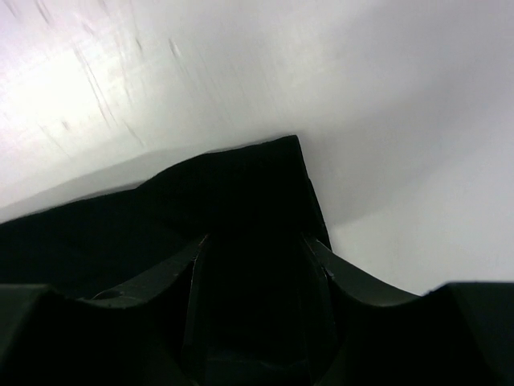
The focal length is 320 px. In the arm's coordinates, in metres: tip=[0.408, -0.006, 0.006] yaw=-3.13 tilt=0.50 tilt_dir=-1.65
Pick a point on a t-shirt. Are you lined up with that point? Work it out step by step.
T-shirt: pixel (242, 185)
Spot straight below the gripper: (253, 230)
Gap right in the picture ≈ -0.005 m
Gap up in the picture ≈ 0.024 m
Picture right, in the arm's axes = (cos(yaw), sin(yaw)) = (cos(-3.13), sin(-3.13)) = (-1.000, -0.012)
Picture up, in the arm's axes = (-sin(yaw), cos(yaw)) = (0.012, -1.000)
Move = gap right × picture right + gap up × picture up = -0.005 × (-1.000, -0.012) + 0.024 × (0.012, -1.000) = (0.005, -0.024) m
New position = tip + move = (0.408, -0.006) + (0.005, -0.024) = (0.413, -0.030) m
Length of the move = √(0.005² + (-0.024)²) = 0.025 m
Lined up (within 0.02 m)? 0.025 ≥ 0.02, so no
